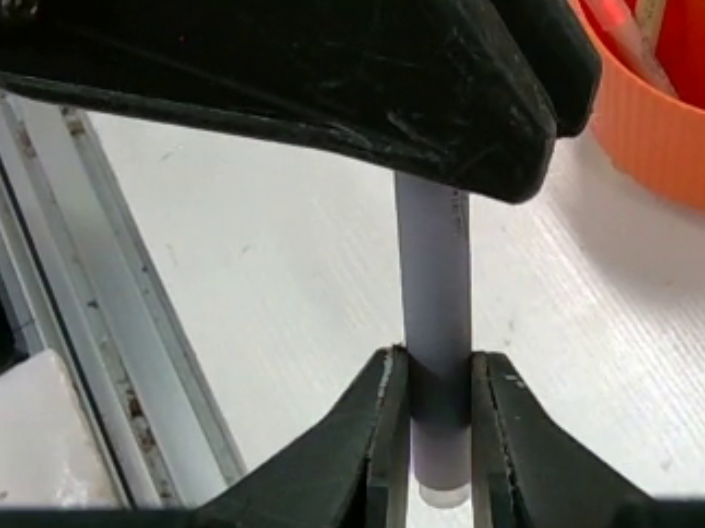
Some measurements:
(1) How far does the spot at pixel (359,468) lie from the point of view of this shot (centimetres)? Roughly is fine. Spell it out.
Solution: nine centimetres
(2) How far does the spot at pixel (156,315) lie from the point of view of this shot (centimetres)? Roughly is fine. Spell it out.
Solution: forty-one centimetres
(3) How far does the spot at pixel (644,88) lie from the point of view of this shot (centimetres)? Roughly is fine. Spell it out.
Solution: twenty-nine centimetres
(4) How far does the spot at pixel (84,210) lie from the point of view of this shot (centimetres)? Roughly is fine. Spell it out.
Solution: forty-five centimetres
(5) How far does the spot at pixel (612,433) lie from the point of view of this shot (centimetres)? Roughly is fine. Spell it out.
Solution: thirty-three centimetres
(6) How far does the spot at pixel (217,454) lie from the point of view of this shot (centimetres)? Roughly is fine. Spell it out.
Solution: thirty-eight centimetres
